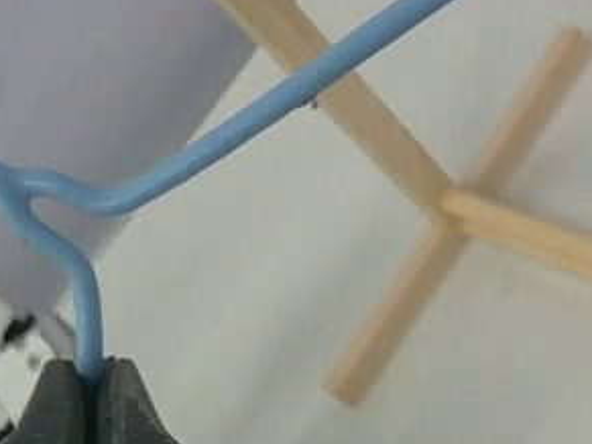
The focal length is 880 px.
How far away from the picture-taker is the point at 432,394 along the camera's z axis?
1.792ft

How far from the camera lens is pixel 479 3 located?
0.68 m

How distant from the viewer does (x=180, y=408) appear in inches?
25.16

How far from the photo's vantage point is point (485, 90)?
640mm

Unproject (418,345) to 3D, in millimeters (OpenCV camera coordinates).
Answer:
(72, 77, 568)

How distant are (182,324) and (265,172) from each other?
0.453 feet

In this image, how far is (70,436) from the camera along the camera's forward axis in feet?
0.33

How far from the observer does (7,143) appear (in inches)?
30.34

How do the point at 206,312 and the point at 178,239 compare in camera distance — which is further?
the point at 178,239

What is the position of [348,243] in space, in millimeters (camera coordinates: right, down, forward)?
(33, 16, 634)

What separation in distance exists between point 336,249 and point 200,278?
11.9 cm

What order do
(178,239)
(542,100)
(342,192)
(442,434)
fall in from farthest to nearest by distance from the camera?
1. (178,239)
2. (342,192)
3. (542,100)
4. (442,434)

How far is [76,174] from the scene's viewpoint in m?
0.83

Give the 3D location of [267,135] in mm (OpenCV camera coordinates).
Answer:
(-26, -69, 731)

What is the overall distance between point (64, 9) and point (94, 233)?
0.21m

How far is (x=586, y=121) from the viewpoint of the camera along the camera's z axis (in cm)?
58.7

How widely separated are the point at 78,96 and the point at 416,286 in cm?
38.6

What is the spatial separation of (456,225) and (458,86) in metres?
0.12

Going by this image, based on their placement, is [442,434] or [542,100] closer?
[442,434]

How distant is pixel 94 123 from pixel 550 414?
492mm

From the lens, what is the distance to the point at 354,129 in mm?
493

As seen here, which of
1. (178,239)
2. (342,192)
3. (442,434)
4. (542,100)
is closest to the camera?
(442,434)

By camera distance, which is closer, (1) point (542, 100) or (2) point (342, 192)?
(1) point (542, 100)
